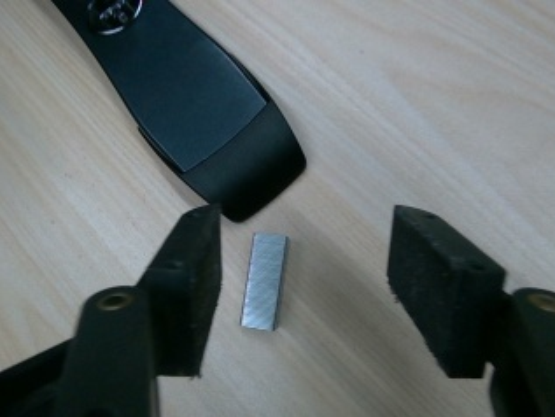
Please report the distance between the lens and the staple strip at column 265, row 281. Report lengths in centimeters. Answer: ~13.6 cm
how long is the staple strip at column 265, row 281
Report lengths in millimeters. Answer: ~33 mm
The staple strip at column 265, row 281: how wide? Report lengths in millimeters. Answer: ~12 mm
